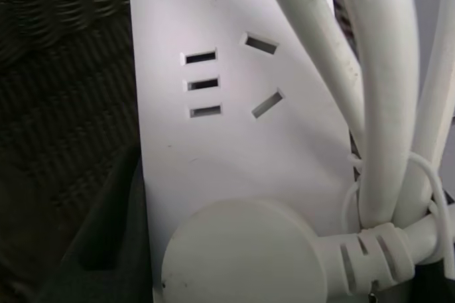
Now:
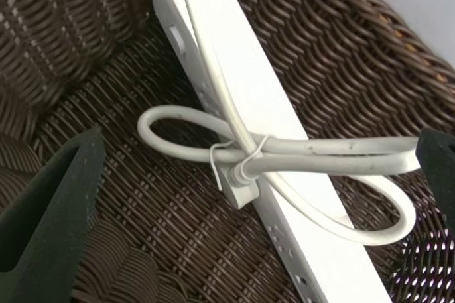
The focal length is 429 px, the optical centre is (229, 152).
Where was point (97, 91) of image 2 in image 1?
[61, 62]
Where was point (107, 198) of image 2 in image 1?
[46, 179]
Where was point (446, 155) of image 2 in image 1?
on the gripper
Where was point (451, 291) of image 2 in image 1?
out of view
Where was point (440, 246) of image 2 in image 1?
hidden
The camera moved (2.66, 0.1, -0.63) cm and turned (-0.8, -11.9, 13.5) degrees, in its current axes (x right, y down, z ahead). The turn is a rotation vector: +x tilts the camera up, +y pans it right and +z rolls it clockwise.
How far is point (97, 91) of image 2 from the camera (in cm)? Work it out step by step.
Same point in image 1: (61, 62)
Lens distortion: small
With the camera's turn undone = (61, 62) rotated by (0.8, 11.9, -13.5) degrees = (141, 91)
Parallax in x = 141 - 97 = 44 px
Pixels from centre = 141 - 229 = -88 px
Depth = (focal length * move right - pixels from centre * move ahead) / parallax = (429 * 2.66 - (-88) * (-0.63)) / 44 = (1141.14 - 55.44) / 44 = 1085.7 / 44 = 24.7 cm
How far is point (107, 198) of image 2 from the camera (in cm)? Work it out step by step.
Same point in image 1: (46, 179)
Lens distortion: small
With the camera's turn undone = (46, 179) rotated by (0.8, 11.9, -13.5) degrees = (153, 201)
Parallax in x = 153 - 107 = 46 px
Pixels from centre = 153 - 229 = -76 px
Depth = (focal length * move right - pixels from centre * move ahead) / parallax = (429 * 2.66 - (-76) * (-0.63)) / 46 = (1141.14 - 47.88) / 46 = 1093.26 / 46 = 23.8 cm
